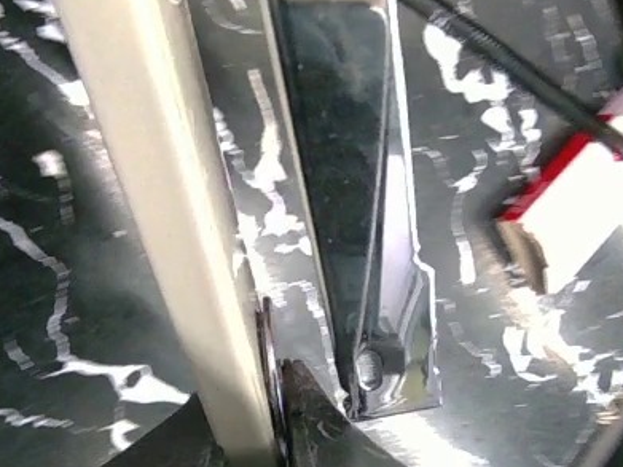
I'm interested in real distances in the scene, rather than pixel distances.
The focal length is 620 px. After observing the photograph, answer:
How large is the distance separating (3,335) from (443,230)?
155 mm

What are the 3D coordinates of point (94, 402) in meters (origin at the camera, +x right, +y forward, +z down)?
(-0.063, 0.174, 0.049)

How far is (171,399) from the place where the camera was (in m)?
0.186

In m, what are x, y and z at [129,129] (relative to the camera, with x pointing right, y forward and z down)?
(-0.019, 0.063, -0.010)

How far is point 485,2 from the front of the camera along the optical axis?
0.765ft

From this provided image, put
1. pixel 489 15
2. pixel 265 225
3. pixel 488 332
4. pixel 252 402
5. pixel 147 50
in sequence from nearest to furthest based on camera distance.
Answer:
pixel 147 50 < pixel 252 402 < pixel 265 225 < pixel 489 15 < pixel 488 332

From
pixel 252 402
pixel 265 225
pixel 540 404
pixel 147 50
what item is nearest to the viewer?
pixel 147 50

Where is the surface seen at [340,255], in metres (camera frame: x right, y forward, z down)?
(0.005, 0.101, 0.004)

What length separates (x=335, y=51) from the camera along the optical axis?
3.39 inches

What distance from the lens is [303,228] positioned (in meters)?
0.201

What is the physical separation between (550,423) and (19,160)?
0.248 m

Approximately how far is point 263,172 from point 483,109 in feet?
0.308

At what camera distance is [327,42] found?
86mm

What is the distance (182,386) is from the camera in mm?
188

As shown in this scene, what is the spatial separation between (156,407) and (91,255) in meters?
0.051

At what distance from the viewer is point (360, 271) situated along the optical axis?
103mm

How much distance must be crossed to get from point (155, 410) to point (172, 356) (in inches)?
0.70

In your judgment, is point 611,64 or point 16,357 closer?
point 16,357

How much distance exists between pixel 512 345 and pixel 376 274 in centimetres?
18.2

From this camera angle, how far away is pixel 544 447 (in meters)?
0.285

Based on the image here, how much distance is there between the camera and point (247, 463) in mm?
91

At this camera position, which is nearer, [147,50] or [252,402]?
[147,50]

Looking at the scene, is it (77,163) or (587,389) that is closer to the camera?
(77,163)
